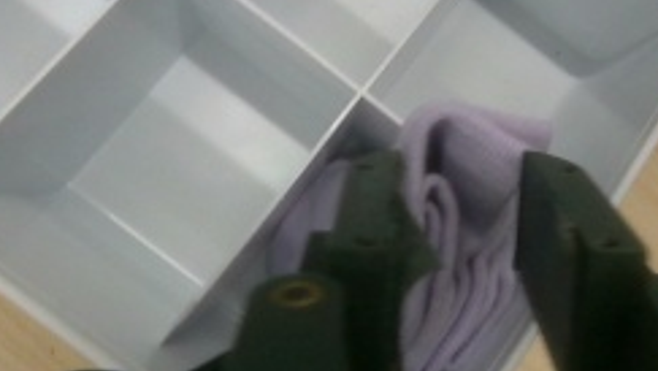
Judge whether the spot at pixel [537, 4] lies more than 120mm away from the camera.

Yes

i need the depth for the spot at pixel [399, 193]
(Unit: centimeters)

About 9.3cm.

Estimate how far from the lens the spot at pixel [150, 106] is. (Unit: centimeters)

About 19.9cm.

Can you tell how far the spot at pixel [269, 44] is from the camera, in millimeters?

Around 166mm.

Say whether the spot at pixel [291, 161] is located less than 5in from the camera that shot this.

No

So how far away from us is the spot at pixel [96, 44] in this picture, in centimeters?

It's about 15.2cm away.

